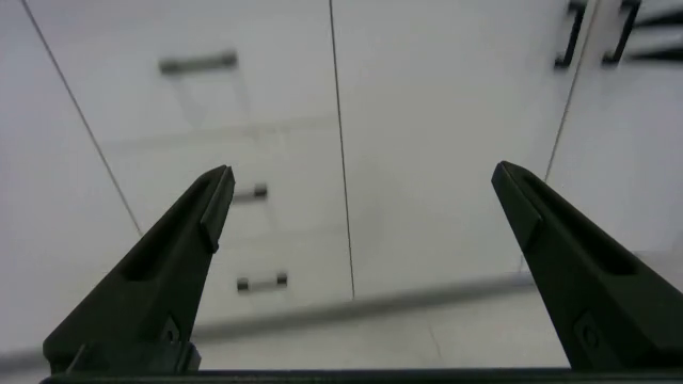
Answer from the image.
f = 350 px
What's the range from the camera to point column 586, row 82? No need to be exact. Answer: Point column 586, row 82 sits 0.58 m from the camera.
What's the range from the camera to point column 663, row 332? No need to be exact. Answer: Point column 663, row 332 sits 0.07 m from the camera.
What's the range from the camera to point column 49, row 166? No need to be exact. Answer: Point column 49, row 166 sits 0.56 m from the camera.
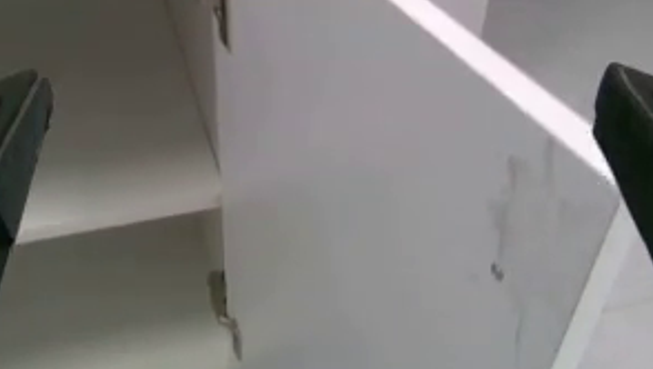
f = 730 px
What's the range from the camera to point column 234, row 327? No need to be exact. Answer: Point column 234, row 327 sits 0.82 m from the camera.
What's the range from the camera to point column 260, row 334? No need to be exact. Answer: Point column 260, row 334 sits 0.73 m from the camera.
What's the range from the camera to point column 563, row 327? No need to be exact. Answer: Point column 563, row 327 sits 0.29 m from the camera.
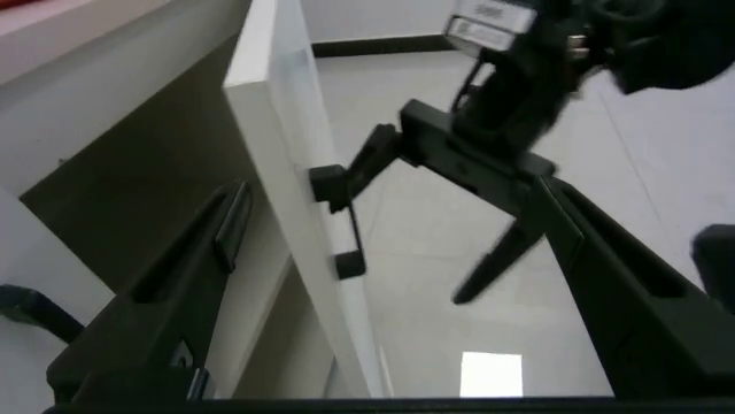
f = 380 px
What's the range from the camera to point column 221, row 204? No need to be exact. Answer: Point column 221, row 204 sits 0.11 m from the camera.
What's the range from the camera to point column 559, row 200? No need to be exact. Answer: Point column 559, row 200 sits 0.11 m from the camera.
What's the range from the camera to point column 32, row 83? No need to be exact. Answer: Point column 32, row 83 sits 0.21 m from the camera.
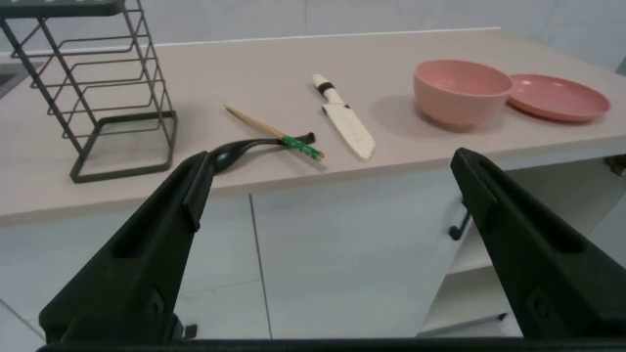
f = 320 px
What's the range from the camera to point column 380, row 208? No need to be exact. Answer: Point column 380, row 208 sits 0.50 m from the camera.
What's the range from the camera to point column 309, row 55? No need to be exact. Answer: Point column 309, row 55 sits 0.78 m from the camera.
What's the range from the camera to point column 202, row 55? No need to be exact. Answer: Point column 202, row 55 sits 0.78 m from the camera.
